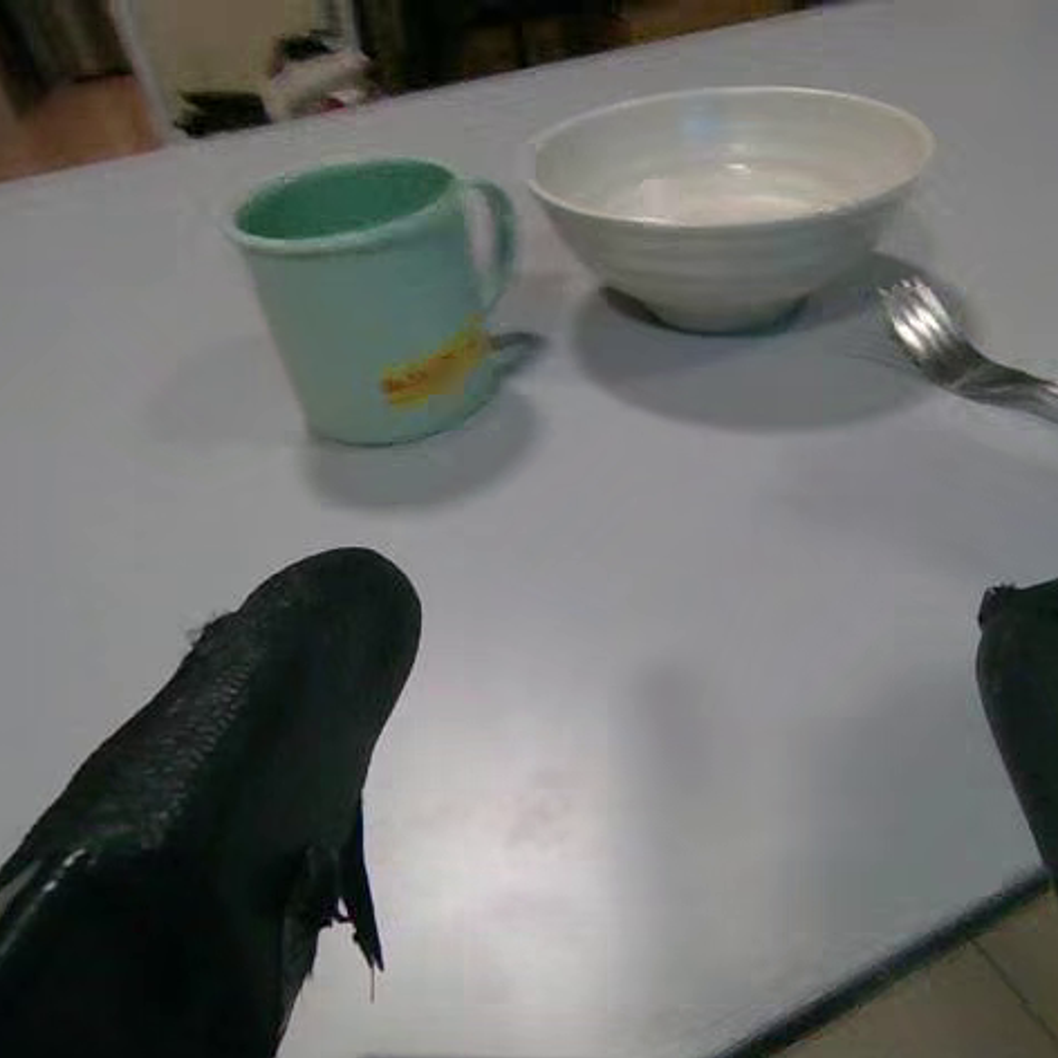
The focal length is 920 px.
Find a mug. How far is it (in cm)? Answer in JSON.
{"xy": [373, 303], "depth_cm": 28.9}
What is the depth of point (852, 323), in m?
0.367
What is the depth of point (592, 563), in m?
0.274
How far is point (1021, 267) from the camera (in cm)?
39.1
